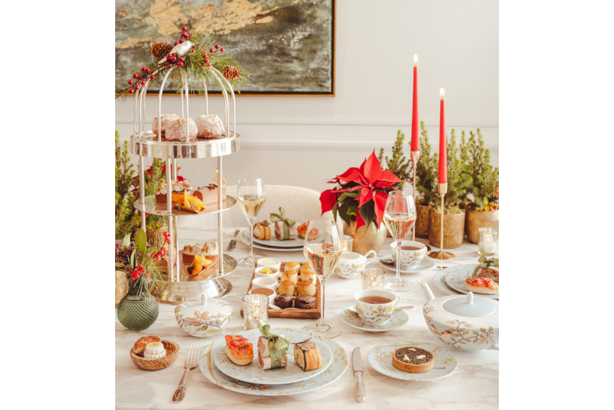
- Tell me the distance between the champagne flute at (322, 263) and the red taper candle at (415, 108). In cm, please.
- 64 centimeters
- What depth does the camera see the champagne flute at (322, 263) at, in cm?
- The depth is 161 centimeters.
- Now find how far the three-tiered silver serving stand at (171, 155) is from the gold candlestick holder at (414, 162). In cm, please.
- It comes to 69 centimeters.
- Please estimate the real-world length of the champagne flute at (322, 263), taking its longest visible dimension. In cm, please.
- It comes to about 24 centimeters.
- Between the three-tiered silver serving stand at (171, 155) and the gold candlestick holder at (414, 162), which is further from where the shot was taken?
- My answer is the gold candlestick holder.
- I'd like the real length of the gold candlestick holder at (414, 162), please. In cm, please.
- My estimate is 23 centimeters.
